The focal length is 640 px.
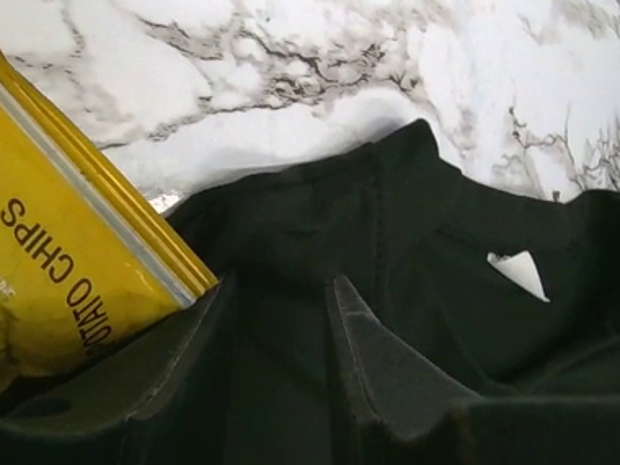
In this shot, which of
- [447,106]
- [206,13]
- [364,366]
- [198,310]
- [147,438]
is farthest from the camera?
[447,106]

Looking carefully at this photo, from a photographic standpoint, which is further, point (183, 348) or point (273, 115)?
point (273, 115)

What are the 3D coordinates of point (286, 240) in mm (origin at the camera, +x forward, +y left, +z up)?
(155, 6, -2)

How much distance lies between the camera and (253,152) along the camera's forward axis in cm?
15.9

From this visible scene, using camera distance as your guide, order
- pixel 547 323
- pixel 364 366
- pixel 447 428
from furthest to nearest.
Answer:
pixel 547 323
pixel 364 366
pixel 447 428

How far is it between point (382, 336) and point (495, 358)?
151mm

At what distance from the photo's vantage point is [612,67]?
0.327 meters

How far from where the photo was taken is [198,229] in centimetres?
14.3

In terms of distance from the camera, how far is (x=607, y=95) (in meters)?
0.323

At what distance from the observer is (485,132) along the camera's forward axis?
23.8cm

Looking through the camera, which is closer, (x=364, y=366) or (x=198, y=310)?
(x=364, y=366)

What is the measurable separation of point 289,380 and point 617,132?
0.255 metres

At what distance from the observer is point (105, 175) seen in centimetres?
10.5

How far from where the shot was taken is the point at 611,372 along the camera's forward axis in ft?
1.022

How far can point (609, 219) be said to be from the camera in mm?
296

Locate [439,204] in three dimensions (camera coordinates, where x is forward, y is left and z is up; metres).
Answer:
(0.202, -0.041, 0.009)

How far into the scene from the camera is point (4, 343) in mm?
98

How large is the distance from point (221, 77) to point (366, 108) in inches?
2.11

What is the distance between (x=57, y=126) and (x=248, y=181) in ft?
0.190

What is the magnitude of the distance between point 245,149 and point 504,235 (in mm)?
122

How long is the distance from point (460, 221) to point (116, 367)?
15.0 centimetres

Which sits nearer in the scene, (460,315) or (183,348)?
(183,348)

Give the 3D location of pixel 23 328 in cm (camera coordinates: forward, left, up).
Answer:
(9.9, 4.4, -1.5)
